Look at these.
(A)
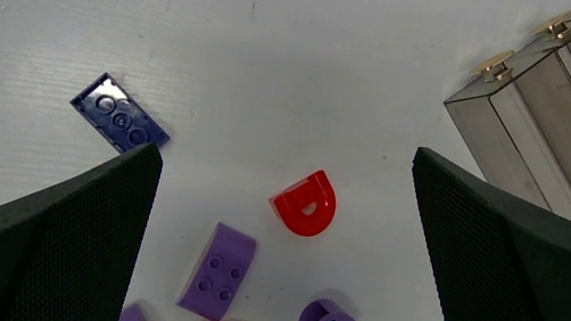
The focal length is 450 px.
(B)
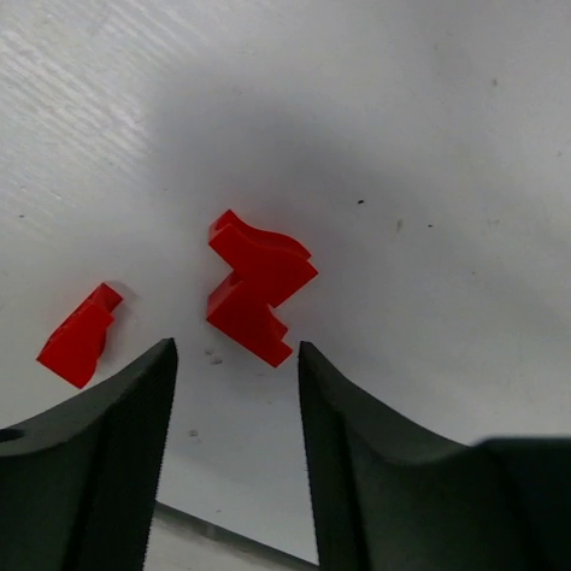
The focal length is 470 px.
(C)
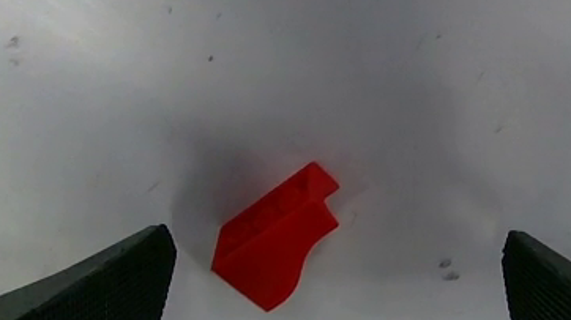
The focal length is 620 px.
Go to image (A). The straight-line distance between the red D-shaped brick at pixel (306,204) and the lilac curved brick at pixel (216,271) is 3.1 inches.
